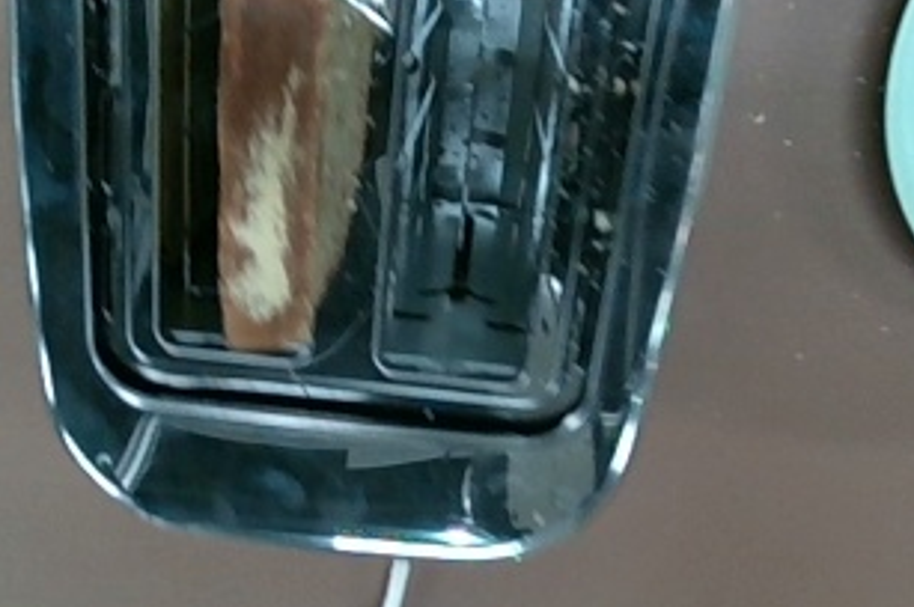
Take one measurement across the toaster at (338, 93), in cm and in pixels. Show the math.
Real size ~ 15.3 cm
Edges: (13, 93), (716, 93)
Size in the image = 716 - 13 = 703 px
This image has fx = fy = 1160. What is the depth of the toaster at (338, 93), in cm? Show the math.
Depth = focal length * real size / size in the image = 1160 * 15.3 / 703 = 25.2 cm
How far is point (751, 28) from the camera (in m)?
0.42
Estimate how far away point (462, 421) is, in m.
0.28
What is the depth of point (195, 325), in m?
0.27
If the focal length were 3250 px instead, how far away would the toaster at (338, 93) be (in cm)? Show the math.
Depth = focal length * real size / size in the image = 3250 * 15.3 / 703 = 70.7 cm
